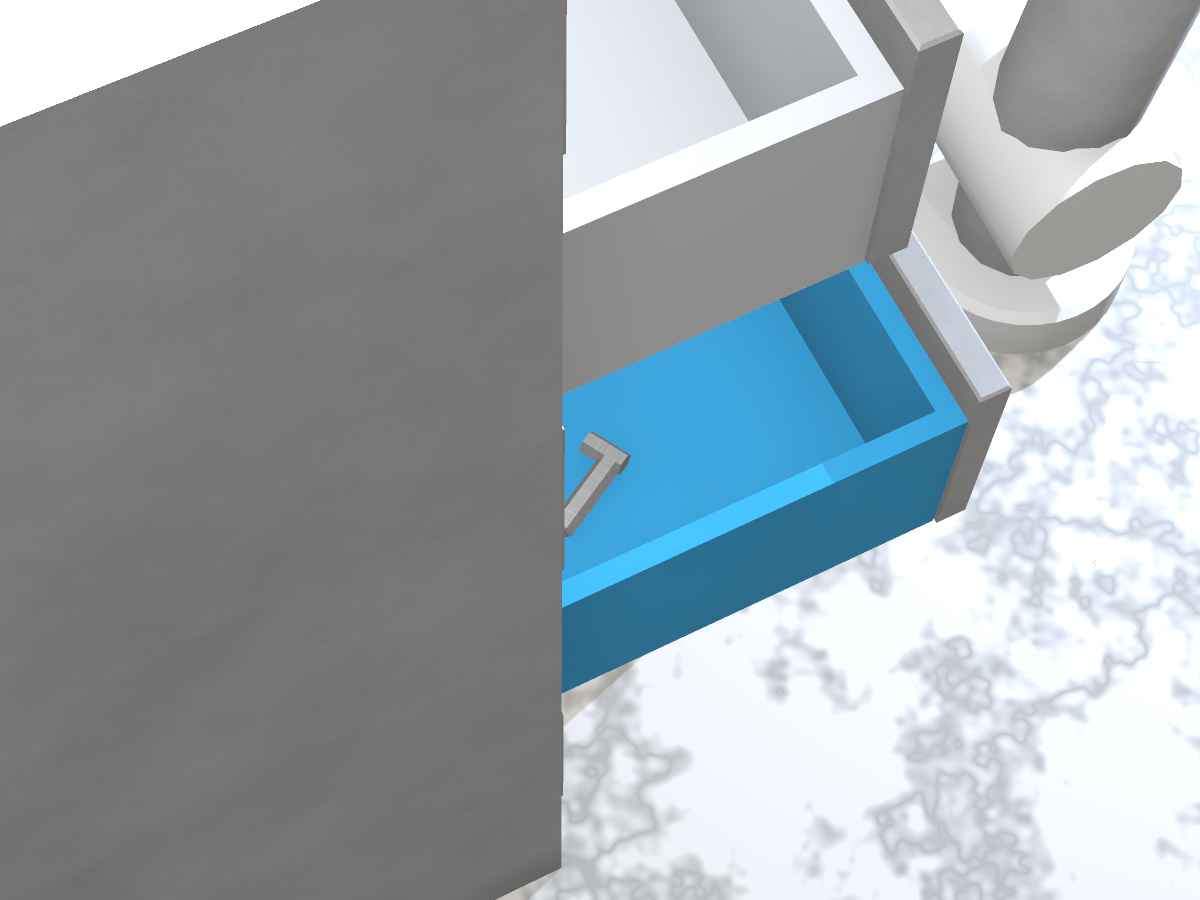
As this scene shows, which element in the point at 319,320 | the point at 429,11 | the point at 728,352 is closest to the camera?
the point at 429,11

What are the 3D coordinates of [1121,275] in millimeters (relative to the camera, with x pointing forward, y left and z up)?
(1030, -223, 75)

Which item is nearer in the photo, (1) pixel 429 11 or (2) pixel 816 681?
(1) pixel 429 11

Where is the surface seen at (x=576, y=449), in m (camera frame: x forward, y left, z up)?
(0.877, 0.009, 0.000)

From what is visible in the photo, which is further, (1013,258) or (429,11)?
(1013,258)

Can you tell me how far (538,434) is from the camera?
577 mm

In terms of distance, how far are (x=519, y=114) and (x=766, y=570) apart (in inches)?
15.85

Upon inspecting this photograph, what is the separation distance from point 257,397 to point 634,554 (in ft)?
0.962

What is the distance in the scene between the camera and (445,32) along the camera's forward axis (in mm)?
413

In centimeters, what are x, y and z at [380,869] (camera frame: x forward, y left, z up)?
(83.3, 7.6, -14.5)

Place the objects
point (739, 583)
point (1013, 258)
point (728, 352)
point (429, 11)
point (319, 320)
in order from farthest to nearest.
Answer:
point (1013, 258) → point (728, 352) → point (739, 583) → point (319, 320) → point (429, 11)

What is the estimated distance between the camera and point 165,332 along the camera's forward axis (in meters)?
0.455

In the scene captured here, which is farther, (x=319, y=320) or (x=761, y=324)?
(x=761, y=324)

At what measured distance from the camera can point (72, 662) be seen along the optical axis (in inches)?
22.22

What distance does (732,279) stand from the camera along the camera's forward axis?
0.613 metres

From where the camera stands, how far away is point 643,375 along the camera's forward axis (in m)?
0.890

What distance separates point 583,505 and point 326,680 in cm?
22.1

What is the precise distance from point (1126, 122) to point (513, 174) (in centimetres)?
51.7

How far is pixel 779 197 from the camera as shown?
1.919ft

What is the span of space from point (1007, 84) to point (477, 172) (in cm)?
52.1

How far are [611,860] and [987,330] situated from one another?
279 mm

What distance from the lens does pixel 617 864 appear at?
37.46 inches

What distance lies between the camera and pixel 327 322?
48.1 centimetres
